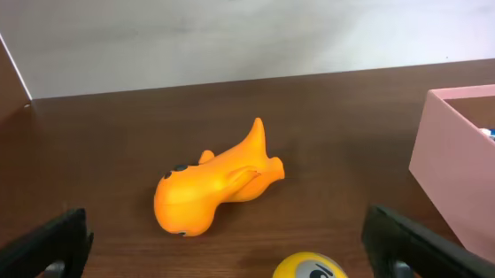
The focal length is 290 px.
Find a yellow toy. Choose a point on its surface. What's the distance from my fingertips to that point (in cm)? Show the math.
Where the fingertips would meet: at (226, 221), depth ≈ 9.5 cm
Yellow toy: at (231, 176), depth ≈ 28.3 cm
Forward = object depth - fingertip depth = 28.3 - 9.5 = 18.8 cm
Right of the fingertips ≈ 0.3 cm
Down from the fingertips ≈ 2.2 cm
Straight-line distance = sqrt(forward^2 + right^2 + down^2) = sqrt(18.8^2 + 0.3^2 + 2.2^2) = 18.9 cm
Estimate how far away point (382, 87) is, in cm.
51.8
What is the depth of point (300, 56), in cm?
58.6
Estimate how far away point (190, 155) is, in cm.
41.4
